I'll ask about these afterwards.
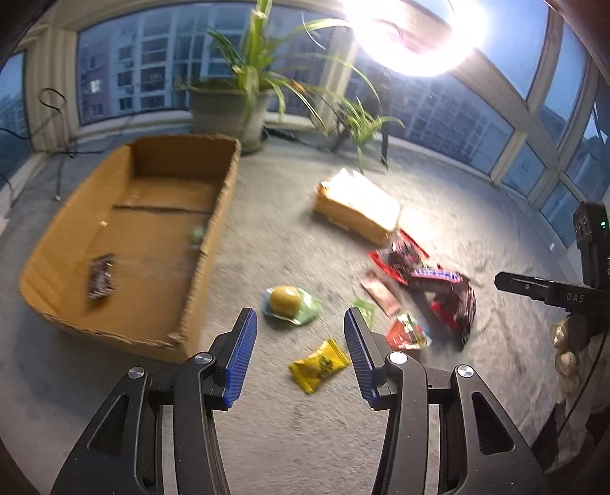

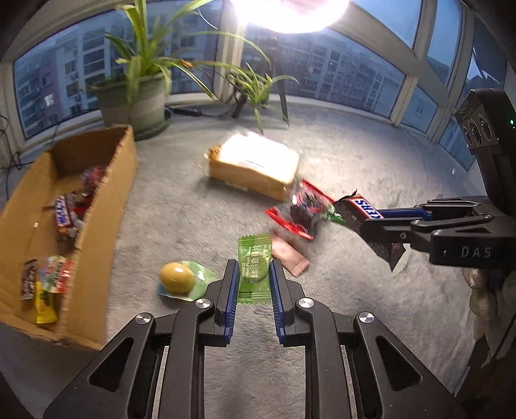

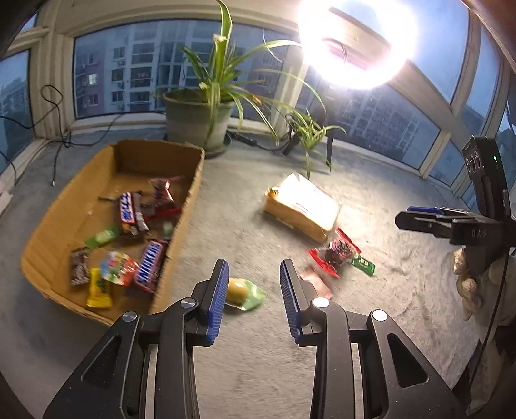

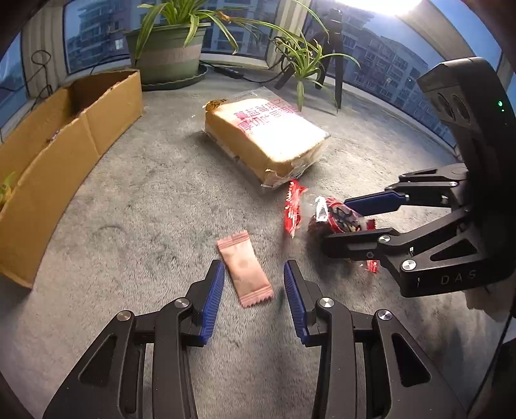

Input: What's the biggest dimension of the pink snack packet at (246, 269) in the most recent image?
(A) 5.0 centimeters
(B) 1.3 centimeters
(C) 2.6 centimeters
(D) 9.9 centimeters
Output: A
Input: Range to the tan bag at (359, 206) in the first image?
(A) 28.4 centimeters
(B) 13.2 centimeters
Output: A
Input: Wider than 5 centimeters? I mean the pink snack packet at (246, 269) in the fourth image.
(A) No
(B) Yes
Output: A
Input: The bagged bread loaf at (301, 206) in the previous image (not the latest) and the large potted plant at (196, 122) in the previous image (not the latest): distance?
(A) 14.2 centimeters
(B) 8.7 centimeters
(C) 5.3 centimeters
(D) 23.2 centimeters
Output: D
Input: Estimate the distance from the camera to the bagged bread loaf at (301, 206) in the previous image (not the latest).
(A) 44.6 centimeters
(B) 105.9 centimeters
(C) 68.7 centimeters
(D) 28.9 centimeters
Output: D
